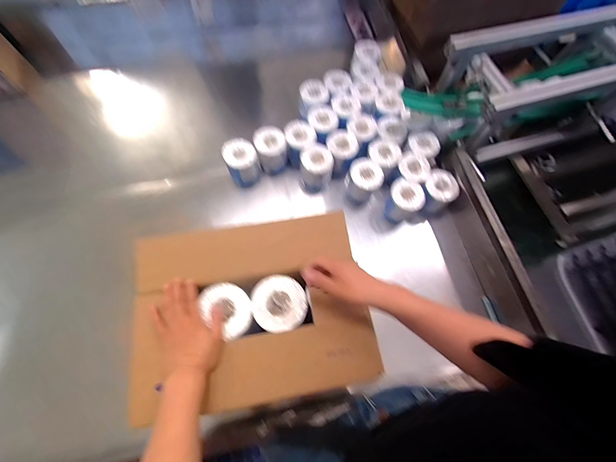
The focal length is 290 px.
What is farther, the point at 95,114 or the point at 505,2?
the point at 95,114

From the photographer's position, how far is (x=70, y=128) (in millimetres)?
1299

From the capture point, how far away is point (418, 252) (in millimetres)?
907

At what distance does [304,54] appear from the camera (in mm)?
1441

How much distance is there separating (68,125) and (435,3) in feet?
5.021

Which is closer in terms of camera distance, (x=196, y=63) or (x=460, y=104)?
(x=460, y=104)

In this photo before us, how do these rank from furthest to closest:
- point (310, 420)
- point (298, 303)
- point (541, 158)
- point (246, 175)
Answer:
point (541, 158) > point (246, 175) > point (310, 420) > point (298, 303)

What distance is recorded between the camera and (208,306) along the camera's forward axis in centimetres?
51.9

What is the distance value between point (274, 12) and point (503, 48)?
942mm

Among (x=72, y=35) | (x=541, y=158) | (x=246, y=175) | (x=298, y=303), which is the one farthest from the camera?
(x=541, y=158)

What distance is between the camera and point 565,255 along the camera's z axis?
1.009 m

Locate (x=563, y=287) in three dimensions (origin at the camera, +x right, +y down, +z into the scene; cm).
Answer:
(88.2, 19.7, 101.6)

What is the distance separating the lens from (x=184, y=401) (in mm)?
400

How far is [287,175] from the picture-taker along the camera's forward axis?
3.365 feet

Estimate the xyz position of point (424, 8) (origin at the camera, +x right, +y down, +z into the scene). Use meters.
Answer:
(0.394, -0.755, 0.995)

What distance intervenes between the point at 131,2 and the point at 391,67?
40.89 inches

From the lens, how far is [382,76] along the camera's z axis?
1.062m

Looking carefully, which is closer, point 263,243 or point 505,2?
point 263,243

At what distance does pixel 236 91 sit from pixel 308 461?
1565 millimetres

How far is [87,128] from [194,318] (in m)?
1.309

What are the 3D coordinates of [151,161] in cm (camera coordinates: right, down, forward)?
(-56.4, -25.2, 105.8)

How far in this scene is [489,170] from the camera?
2.078 m

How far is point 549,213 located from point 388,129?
1.785m
